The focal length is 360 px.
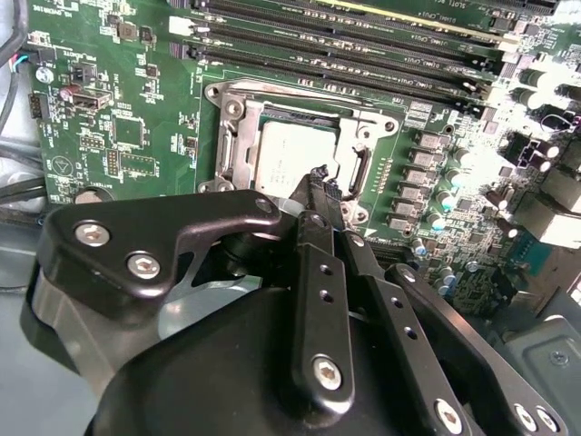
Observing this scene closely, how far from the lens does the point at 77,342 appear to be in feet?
0.23

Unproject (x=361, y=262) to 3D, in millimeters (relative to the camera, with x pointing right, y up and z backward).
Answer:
(23, -14, -113)

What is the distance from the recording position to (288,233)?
0.392 ft

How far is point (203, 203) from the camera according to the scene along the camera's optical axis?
0.10 meters

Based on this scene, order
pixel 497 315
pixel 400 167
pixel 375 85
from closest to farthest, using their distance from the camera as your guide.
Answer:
pixel 375 85 < pixel 400 167 < pixel 497 315

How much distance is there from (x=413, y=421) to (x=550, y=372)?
0.16m

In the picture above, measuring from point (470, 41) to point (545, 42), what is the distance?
0.121 feet

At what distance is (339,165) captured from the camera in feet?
0.64

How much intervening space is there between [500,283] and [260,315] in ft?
0.68

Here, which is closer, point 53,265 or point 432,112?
point 53,265

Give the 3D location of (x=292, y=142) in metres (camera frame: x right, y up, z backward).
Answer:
(0.002, 0.039, -0.190)

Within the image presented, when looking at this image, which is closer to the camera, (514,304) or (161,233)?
(161,233)

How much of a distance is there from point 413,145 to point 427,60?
0.144 ft

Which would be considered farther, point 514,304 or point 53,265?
point 514,304

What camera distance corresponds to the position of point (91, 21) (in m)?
0.17

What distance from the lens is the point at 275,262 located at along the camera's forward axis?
11.4 cm

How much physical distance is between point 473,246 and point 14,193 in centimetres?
29.5

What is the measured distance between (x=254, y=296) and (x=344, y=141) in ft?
0.41

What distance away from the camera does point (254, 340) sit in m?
0.07

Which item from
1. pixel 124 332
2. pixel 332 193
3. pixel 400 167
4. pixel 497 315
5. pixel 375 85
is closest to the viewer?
pixel 124 332

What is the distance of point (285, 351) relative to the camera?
7.1 cm

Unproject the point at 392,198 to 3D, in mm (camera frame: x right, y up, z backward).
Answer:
(61, 10, -213)

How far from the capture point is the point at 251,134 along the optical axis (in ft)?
0.62
